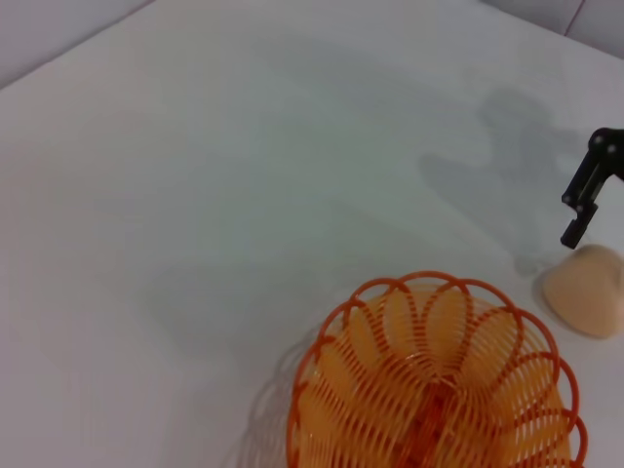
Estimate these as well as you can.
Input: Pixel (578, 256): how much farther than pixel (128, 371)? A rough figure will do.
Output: 10 centimeters
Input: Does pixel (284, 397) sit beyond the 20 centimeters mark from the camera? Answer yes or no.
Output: yes
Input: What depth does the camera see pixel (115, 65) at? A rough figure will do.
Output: 48 centimeters
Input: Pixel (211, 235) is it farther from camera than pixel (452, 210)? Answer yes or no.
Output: no
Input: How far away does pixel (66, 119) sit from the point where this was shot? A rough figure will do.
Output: 42 centimeters
